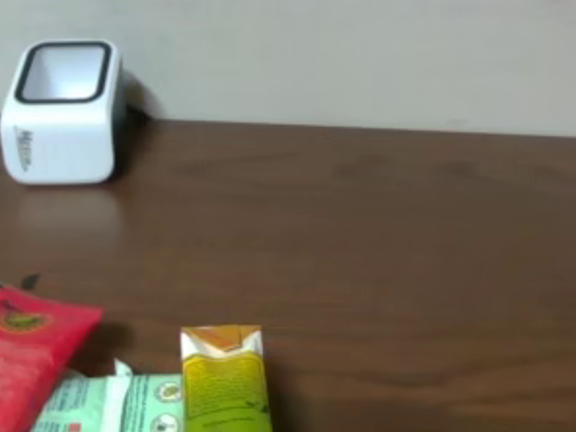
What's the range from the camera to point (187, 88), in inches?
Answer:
24.2 inches.
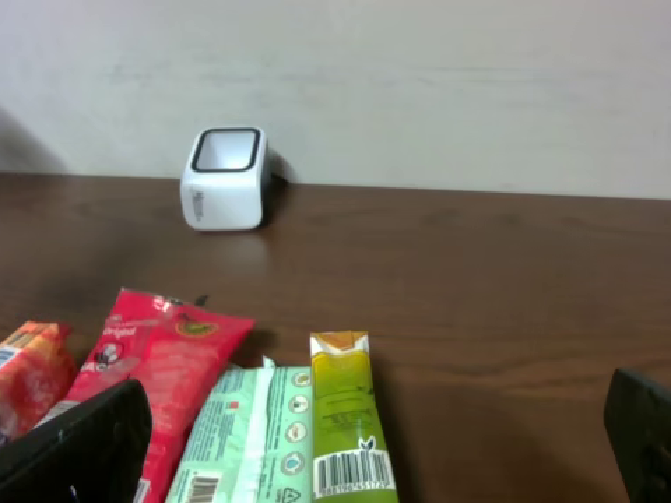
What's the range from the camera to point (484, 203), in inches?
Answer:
22.2 inches.
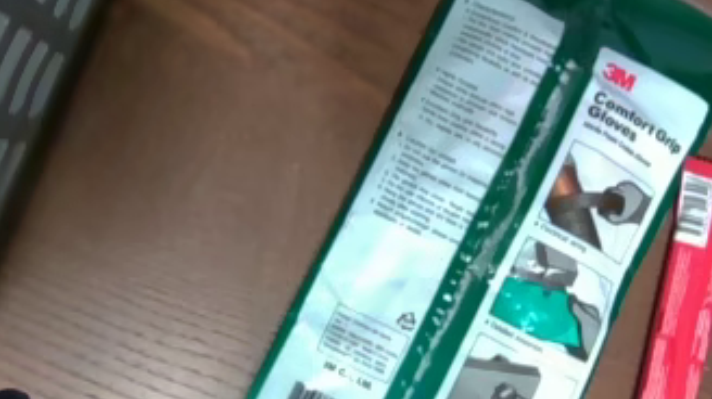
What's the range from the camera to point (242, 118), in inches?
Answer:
12.5 inches.
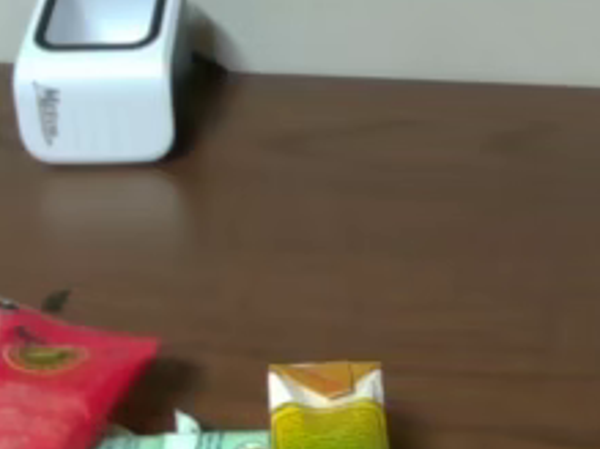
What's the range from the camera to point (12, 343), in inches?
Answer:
13.0 inches.
